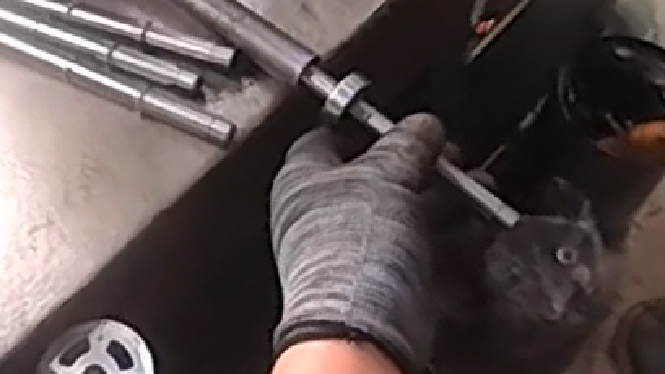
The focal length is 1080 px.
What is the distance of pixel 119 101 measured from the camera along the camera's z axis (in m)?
0.522

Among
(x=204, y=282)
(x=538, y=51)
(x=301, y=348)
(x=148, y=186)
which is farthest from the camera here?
(x=538, y=51)

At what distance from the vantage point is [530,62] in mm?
1031

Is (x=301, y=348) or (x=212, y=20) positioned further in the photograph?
(x=212, y=20)

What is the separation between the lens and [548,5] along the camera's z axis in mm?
1013

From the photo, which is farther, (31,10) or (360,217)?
(31,10)

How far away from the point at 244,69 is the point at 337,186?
111mm

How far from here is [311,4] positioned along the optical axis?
56.3 cm

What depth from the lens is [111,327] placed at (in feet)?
1.618

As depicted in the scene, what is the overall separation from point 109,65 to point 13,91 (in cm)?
4.8

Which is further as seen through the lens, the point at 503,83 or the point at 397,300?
the point at 503,83

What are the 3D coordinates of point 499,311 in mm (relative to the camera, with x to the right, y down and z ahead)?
(139, 103, 899)

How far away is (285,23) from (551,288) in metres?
0.417

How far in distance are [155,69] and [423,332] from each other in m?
0.193

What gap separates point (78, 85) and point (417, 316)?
209mm

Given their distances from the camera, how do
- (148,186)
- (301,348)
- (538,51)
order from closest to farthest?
(301,348) → (148,186) → (538,51)

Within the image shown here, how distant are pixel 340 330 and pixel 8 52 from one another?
23.6 centimetres

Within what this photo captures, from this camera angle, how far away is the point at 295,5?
563 mm

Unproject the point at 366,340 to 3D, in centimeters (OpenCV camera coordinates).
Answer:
(1.3, 5.9, 41.1)

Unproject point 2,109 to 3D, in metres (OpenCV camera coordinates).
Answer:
(-0.161, -0.038, 0.520)

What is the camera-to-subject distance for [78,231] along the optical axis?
49.6cm

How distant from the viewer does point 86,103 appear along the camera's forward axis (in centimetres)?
52.2

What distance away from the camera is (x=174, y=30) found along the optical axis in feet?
1.751
